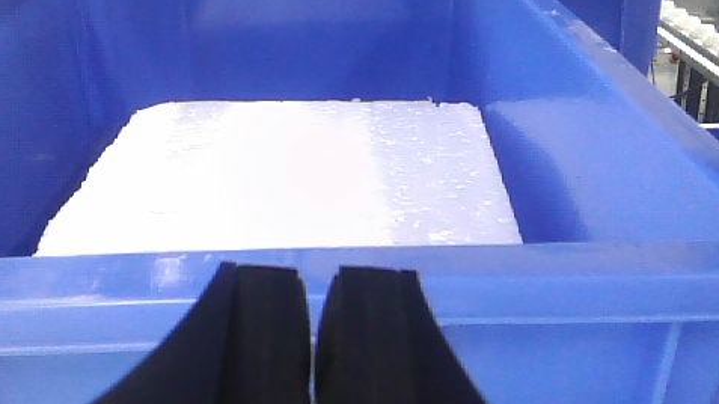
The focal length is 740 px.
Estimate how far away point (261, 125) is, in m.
0.502
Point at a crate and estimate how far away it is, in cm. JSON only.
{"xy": [160, 305], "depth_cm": 18.9}
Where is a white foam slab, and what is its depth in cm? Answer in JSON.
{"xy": [281, 172], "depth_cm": 43.9}
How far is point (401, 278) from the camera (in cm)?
11.4
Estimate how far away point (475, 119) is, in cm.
50.2
